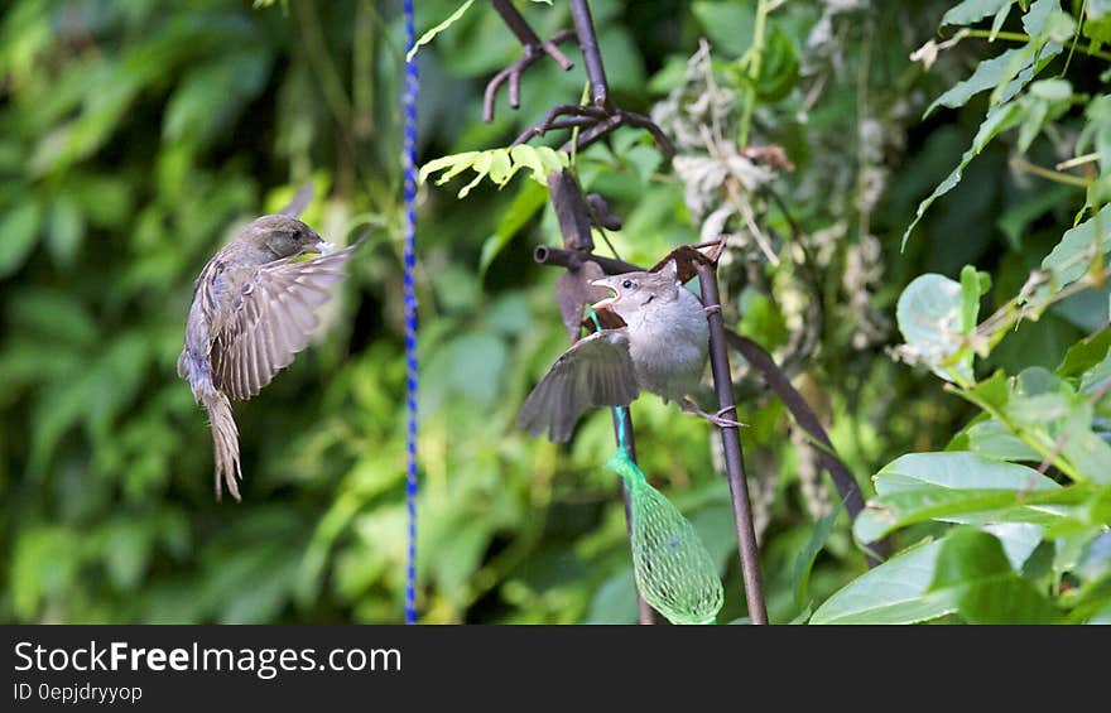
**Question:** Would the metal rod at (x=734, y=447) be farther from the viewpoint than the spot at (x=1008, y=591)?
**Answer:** Yes

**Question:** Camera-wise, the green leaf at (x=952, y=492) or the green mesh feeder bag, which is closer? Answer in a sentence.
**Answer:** The green leaf is the nearer one.

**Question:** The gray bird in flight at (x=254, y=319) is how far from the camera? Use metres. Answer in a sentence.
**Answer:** I'd say 0.923 m.

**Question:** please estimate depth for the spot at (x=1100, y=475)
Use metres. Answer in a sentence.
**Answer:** Its depth is about 0.774 m.

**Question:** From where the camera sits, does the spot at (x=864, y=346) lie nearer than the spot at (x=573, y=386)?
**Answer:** No

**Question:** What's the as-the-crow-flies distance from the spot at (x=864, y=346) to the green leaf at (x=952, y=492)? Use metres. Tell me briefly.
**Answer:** Estimated: 0.521 m.

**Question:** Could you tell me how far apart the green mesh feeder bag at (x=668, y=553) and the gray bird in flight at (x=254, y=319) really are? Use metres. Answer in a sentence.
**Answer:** My estimate is 0.241 m.

